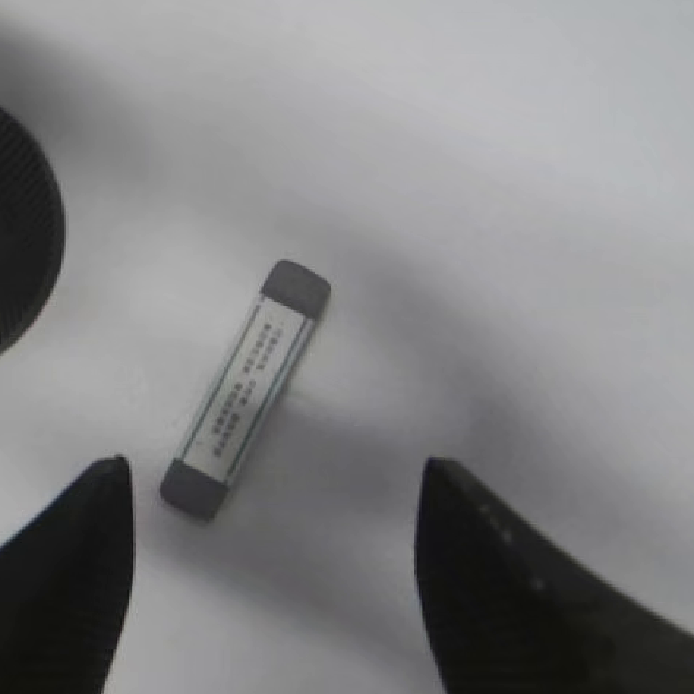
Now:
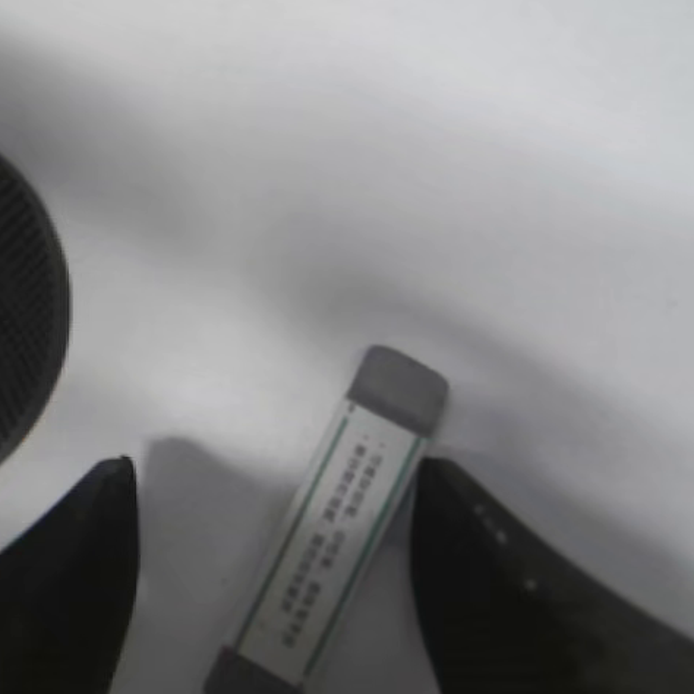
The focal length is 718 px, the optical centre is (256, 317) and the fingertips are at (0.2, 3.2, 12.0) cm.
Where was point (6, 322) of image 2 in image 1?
[23, 234]
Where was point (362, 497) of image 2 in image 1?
[268, 358]
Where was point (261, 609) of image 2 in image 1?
[199, 433]
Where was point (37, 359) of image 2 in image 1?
[43, 264]
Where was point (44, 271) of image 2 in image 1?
[48, 202]
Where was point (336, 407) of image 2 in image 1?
[252, 300]
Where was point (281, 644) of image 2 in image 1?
[212, 455]
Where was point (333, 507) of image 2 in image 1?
[249, 365]
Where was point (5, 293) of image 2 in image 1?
[23, 216]
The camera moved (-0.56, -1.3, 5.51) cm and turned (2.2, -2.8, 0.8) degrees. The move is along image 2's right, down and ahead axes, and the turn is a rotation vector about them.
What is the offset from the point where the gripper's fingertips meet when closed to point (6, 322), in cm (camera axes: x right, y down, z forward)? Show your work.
Same point in image 1: (23, 234)
Lens distortion: small
Without the rotation = (23, 234) rotated by (-2.2, 2.8, -0.8) degrees = (61, 266)
Parallax in y = 266 − 322 = -56 px
Pixels from centre = 266 − 317 = -51 px
Depth = (focal length × move down − pixels from centre × move ahead) / parallax = (718 × (-1.3) − (-51) × 5.51) / (-56) = (-933.4 − (-281.01)) / (-56) = -652.39 / (-56) = 11.6 cm
Right of the camera = (x − centre x) × depth / focal length = (6 − 256) × 11.6 / 718 = -4.0 cm
Down from the camera = (y − centre y) × depth / focal length = (322 − 317) × 11.6 / 718 = 0.1 cm
From the fingertips = (right, down, depth) − fingertips = (-4.0, 0.1, 11.6) − (0.2, 3.2, 12.0) = (-4.2, -3.1, -0.4) cm
Between the fingers? no
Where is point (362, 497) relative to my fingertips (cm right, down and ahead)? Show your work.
Same point in image 1: (268, 358)
Lens distortion: small
Without the rotation = (268, 358) rotated by (-2.2, 2.8, -0.8) degrees = (304, 385)
Parallax in y = 385 − 497 = -112 px
Pixels from centre = 385 − 317 = 68 px
Depth = (focal length × move down − pixels from centre × move ahead) / parallax = (718 × (-1.3) − 68 × 5.51) / (-112) = (-933.4 − 374.68) / (-112) = -1308.08 / (-112) = 11.7 cm
Right of the camera = (x − centre x) × depth / focal length = (362 − 256) × 11.7 / 718 = 1.7 cm
Down from the camera = (y − centre y) × depth / focal length = (497 − 317) × 11.7 / 718 = 2.9 cm
From the fingertips = (right, down, depth) − fingertips = (1.7, 2.9, 11.7) − (0.2, 3.2, 12.0) = (1.5, -0.3, -0.3) cm
Between the fingers? yes
